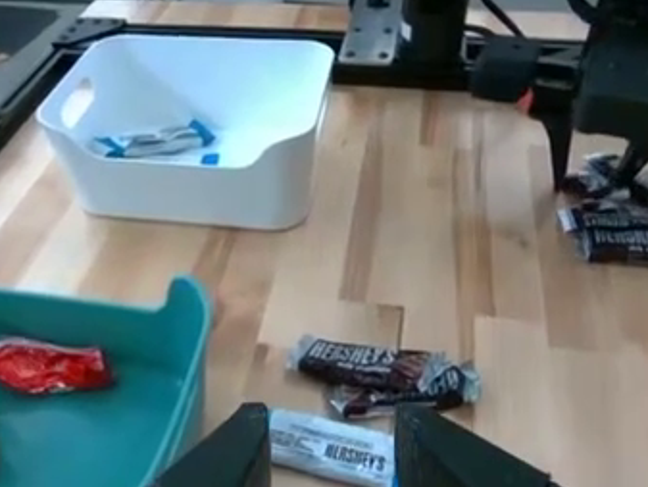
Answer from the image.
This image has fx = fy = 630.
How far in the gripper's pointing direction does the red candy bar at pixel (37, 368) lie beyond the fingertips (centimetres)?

22.5 cm

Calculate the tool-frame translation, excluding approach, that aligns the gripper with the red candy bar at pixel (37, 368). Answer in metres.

left: 0.147 m; down: 0.091 m

